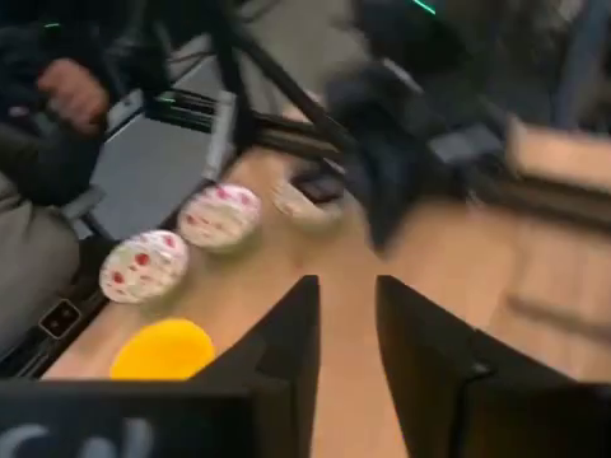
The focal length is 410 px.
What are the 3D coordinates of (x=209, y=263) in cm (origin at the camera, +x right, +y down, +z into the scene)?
(-12.3, 4.5, 52.6)

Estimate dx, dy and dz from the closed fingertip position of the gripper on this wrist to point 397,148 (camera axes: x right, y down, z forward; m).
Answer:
(0.061, -0.079, 0.206)

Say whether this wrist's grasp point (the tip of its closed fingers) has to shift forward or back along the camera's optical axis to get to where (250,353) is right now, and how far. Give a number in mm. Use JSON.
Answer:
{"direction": "back", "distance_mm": 47}

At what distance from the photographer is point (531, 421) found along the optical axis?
0.147 feet

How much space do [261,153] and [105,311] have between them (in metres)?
0.32

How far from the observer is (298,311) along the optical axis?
0.08m

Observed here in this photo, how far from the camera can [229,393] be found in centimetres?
3.3

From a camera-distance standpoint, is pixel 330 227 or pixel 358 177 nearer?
pixel 358 177

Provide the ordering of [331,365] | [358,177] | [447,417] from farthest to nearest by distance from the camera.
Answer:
[331,365] → [358,177] → [447,417]

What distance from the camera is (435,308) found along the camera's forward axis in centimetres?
8.2

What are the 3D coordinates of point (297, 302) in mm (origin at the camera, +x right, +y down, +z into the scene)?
(-2, 15, 84)

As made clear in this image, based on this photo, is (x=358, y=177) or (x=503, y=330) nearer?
(x=358, y=177)

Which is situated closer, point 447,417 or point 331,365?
point 447,417

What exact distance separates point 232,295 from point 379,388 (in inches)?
7.79

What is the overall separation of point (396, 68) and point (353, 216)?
264 mm

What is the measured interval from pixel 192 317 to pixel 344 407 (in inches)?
7.82

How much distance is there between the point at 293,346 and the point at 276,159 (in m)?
0.59

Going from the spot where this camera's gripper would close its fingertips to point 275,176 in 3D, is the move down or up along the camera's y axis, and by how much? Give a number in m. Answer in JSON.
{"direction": "up", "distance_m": 0.097}

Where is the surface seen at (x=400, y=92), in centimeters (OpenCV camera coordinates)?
(7.3, -10.6, 31.5)

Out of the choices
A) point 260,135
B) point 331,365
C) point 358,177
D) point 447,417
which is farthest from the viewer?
point 260,135

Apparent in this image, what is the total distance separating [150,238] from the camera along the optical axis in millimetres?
518

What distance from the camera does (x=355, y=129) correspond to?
12.89 inches

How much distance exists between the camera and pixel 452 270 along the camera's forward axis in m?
0.49

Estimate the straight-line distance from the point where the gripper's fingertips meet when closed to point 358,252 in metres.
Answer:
0.41

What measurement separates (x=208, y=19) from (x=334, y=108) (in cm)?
38.9

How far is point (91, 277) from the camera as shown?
1.732 ft

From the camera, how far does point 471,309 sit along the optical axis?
0.46 metres
